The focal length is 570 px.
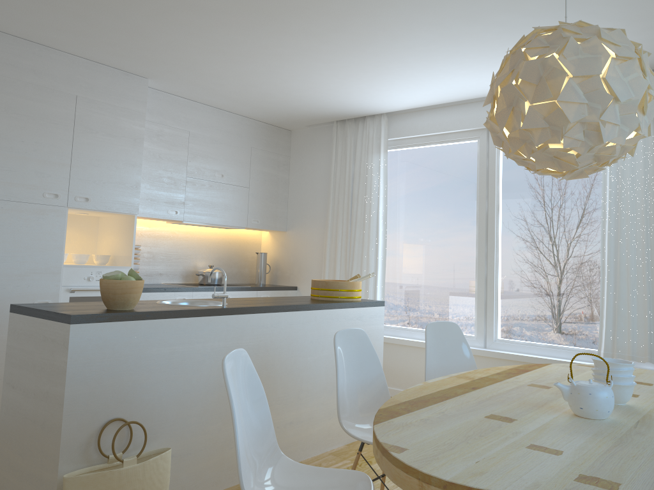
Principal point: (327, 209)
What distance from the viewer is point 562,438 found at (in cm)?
165

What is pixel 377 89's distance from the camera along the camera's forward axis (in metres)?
4.81

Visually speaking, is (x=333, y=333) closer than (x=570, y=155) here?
No

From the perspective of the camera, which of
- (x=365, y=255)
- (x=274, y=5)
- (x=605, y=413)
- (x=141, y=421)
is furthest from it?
(x=365, y=255)

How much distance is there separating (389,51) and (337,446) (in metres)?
2.71

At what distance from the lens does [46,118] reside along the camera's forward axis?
13.4 ft

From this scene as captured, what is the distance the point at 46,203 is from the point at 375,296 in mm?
2939

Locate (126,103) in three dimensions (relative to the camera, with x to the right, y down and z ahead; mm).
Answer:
(-1635, -861, 4600)

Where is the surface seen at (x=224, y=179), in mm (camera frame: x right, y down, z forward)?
(-1025, -298, 5650)

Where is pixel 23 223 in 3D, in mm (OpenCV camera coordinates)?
(-2122, 100, 3958)

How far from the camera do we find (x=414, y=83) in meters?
4.61

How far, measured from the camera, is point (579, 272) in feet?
14.6

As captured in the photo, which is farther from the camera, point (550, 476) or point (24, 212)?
point (24, 212)

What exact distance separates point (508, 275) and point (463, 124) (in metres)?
1.40

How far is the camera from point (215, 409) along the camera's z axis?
2.95m

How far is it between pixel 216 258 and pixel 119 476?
12.3ft

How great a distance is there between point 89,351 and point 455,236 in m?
3.50

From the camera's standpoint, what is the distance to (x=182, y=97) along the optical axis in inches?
209

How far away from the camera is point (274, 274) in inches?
251

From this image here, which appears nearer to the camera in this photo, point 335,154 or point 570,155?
point 570,155

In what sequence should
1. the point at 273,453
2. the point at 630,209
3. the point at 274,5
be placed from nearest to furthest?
1. the point at 273,453
2. the point at 274,5
3. the point at 630,209

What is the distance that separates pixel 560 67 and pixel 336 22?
1802mm

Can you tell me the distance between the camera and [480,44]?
12.4 ft
